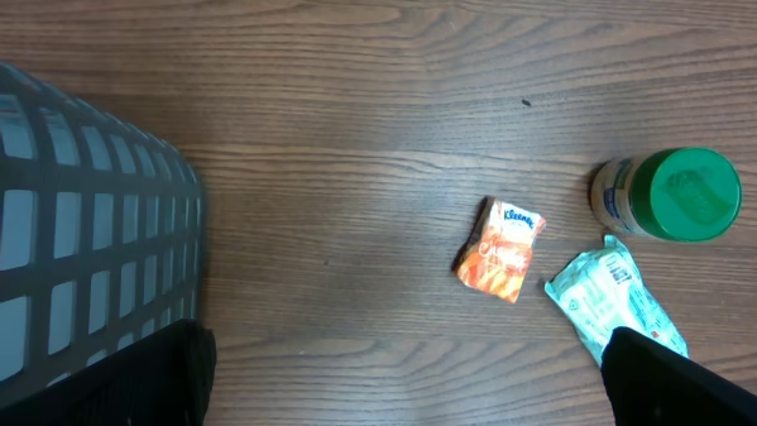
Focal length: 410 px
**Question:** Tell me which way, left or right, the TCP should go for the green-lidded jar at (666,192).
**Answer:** Right for the green-lidded jar at (666,192).

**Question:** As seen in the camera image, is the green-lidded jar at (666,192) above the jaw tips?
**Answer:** Yes.

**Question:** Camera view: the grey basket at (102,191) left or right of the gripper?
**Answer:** Left, I think.

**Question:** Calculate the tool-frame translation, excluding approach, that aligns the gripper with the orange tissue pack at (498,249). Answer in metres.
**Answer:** To center the orange tissue pack at (498,249) on the tool axis, the gripper moves 0.074 m right and 0.106 m down.

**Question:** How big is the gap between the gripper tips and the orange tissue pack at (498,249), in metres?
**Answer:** Around 0.241 m to the orange tissue pack at (498,249).

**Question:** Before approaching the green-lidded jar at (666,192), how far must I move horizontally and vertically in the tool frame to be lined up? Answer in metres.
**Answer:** The in-plane displacement from the gripper axis to the green-lidded jar at (666,192) amounts to 0.177 m right and 0.045 m down.

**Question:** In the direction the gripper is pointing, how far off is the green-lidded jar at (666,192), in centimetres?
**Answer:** Around 18.0 cm to go.

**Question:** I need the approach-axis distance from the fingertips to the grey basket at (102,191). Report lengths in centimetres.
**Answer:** About 10.2 cm.

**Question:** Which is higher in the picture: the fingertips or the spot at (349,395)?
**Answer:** In the picture, the fingertips appear higher than the spot at (349,395).

